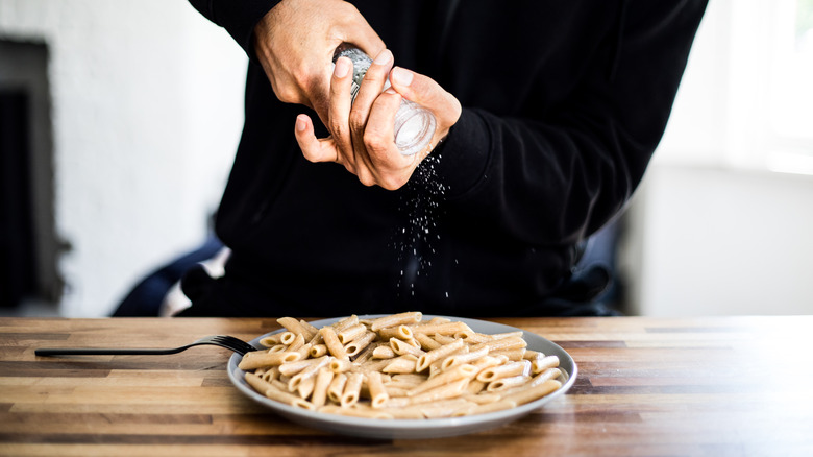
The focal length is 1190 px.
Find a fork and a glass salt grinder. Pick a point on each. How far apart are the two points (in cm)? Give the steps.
Fork: pixel (149, 352), depth ≈ 101.3 cm
Glass salt grinder: pixel (407, 114), depth ≈ 100.3 cm
Offset across the image ≈ 29.8 cm
Depth offset = 101.3 - 100.3 = 1.0 cm
Total distance = √(offset across the image² + depth offset²) = √(29.8² + 1.0²) = 29.8 cm
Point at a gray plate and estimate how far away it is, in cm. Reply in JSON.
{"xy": [413, 425], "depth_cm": 81.4}
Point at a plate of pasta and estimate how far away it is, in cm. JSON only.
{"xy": [400, 375], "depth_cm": 94.2}
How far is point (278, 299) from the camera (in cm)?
125.9
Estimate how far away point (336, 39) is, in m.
1.027
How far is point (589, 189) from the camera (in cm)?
125.9
